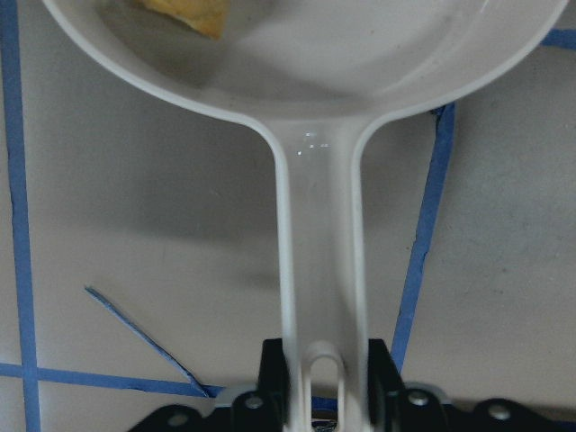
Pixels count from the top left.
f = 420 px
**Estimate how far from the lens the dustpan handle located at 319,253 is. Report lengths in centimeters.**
It's 15.6 centimetres away.

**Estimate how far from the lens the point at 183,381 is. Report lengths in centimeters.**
It's 27.3 centimetres away.

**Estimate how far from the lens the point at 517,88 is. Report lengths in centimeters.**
It's 22.4 centimetres away.

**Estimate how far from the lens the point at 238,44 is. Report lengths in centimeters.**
It's 20.1 centimetres away.

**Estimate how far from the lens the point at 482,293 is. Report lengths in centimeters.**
It's 25.6 centimetres away.

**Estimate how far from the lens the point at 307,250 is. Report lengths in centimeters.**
It's 15.6 centimetres away.

